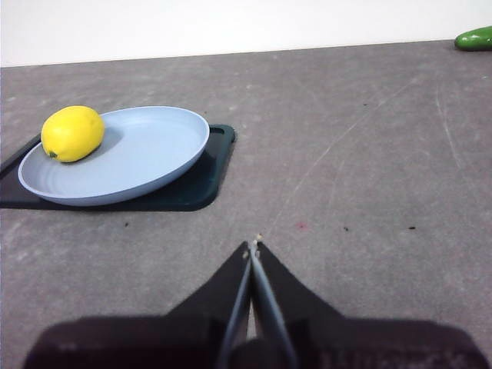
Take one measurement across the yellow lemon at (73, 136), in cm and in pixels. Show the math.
Actual span ≈ 5.7 cm
Edge pixels: (60, 110), (84, 156)
Apparent span = √((84 − 60)² + (156 − 110)²) = 52 px
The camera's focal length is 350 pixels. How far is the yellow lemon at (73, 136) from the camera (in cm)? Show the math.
Distance from the camera = focal length × actual span / apparent span = 350 × 5.7 / 52 = 38.4 cm
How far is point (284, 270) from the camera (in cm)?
10.5
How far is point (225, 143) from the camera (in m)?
0.41
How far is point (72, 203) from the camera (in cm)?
31.3
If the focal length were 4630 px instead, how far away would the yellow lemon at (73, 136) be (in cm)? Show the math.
Distance from the camera = focal length × actual span / apparent span = 4630 × 5.7 / 52 = 507.5 cm
